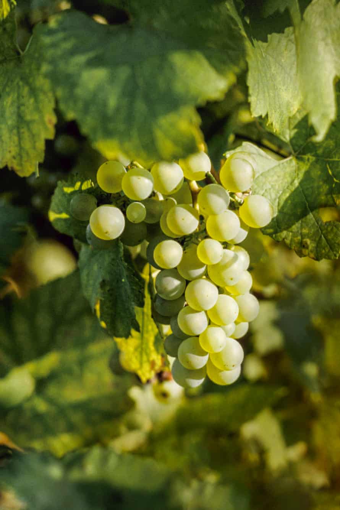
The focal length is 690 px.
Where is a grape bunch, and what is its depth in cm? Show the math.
Position in the image: (188, 253)
Edges: (158, 163), (231, 381)
Apparent size = sqrt((231 - 158)^2 + (381 - 163)^2) = 230 px
Real size ≈ 10.1 cm
Distance = focal length * real size / apparent size = 690 * 10.1 / 230 = 30.3 cm
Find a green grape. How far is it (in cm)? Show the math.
Position in the image: (237, 172)
Edges: (234, 192), (240, 152)
Apparent size = sqrt((240 - 234)^2 + (192 - 152)^2) = 40 px
Real size ≈ 1.7 cm
Distance = focal length * real size / apparent size = 690 * 1.7 / 40 = 29.3 cm
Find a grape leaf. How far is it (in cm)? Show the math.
Position in the image: (141, 76)
Edges: (54, 87), (239, 67)
Apparent size = sqrt((239 - 54)^2 + (87 - 67)^2) = 186 px
Real size ≈ 6.6 cm
Distance = focal length * real size / apparent size = 690 * 6.6 / 186 = 24.5 cm
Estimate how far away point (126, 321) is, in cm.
32.0
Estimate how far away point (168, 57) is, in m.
0.248
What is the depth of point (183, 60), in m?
0.247
